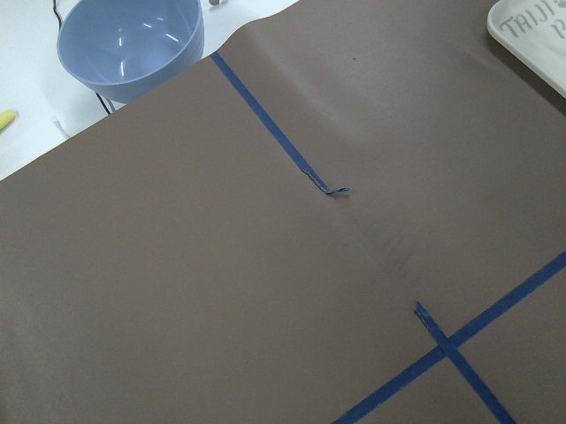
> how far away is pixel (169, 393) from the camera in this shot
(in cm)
35.0 centimetres.
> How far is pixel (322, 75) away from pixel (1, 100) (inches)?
20.1 inches.
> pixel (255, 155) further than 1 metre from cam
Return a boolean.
False
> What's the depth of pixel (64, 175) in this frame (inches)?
17.8 inches.
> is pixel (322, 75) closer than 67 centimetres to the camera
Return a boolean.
True
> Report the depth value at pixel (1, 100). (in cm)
63.1 centimetres.
